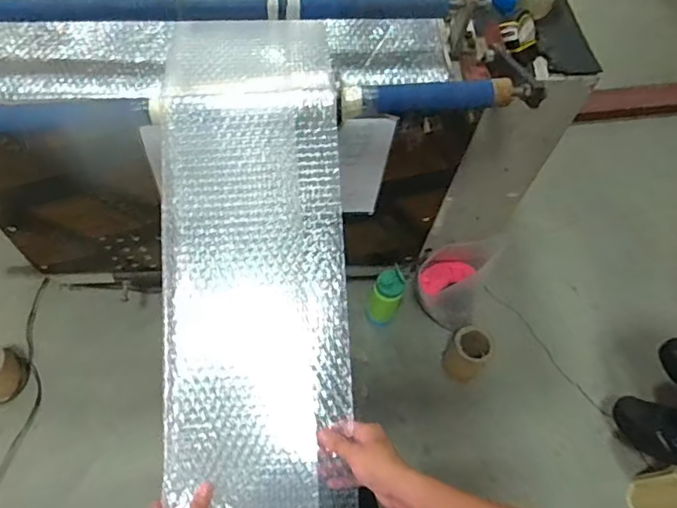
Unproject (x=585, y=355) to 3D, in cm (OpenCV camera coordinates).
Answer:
(63.5, 26.2, 143.2)

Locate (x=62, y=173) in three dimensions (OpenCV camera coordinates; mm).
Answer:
(-531, -155, 980)

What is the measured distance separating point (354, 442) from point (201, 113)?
1.449 feet

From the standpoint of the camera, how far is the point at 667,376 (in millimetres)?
1383

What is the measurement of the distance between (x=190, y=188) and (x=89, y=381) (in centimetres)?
85.3

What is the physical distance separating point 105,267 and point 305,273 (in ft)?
2.706

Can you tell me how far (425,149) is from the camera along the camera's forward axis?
952 millimetres

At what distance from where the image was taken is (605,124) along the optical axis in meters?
1.779

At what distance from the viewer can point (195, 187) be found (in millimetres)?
647

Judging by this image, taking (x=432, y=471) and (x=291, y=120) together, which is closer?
(x=291, y=120)

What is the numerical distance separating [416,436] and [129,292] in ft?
2.579

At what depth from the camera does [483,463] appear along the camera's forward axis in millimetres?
1302

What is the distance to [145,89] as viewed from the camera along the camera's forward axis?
0.812m

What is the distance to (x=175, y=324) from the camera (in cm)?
61.9

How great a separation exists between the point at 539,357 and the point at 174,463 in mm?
1118

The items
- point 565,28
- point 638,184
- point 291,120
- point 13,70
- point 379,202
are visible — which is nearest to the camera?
point 291,120

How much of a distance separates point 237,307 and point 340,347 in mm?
132

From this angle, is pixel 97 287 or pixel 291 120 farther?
pixel 97 287

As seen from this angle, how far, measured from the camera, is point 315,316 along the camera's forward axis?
63.2 cm

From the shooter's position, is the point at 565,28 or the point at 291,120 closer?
the point at 291,120

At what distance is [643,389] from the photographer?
143.3cm

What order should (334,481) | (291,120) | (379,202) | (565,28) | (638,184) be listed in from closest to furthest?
(334,481)
(291,120)
(565,28)
(379,202)
(638,184)

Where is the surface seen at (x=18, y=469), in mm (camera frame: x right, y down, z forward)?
(-754, 509, 1193)
